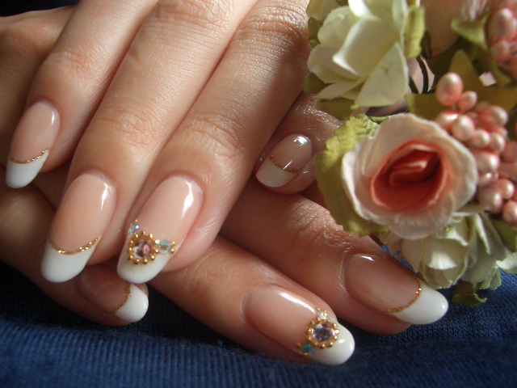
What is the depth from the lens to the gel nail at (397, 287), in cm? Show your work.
Edges: (344, 265), (444, 316)
Actual size across the view ~ 2.4 cm
Size in the image = sqrt((444 - 344)**2 + (316 - 265)**2) = 112 px
Focal length ~ 520 px
Depth = focal length * actual size / size in the image = 520 * 2.4 / 112 = 11.1 cm
